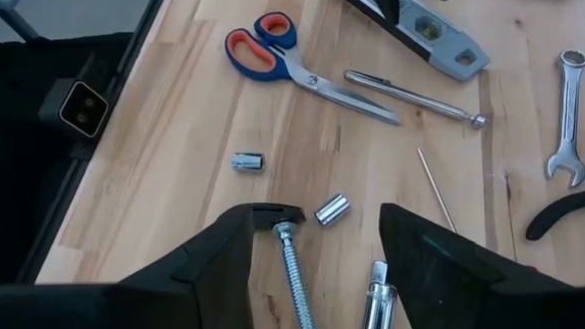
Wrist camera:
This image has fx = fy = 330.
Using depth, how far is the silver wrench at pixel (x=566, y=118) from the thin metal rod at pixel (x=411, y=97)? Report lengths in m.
about 0.122 m
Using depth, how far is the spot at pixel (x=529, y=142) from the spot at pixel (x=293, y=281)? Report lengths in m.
about 0.221 m
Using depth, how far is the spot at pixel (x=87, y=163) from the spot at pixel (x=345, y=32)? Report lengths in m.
about 0.296 m
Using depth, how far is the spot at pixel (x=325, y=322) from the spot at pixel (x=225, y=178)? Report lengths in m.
about 0.144 m
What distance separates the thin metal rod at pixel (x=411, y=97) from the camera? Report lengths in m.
about 0.291 m
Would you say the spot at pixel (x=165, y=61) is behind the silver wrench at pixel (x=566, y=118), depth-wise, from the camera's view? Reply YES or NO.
YES
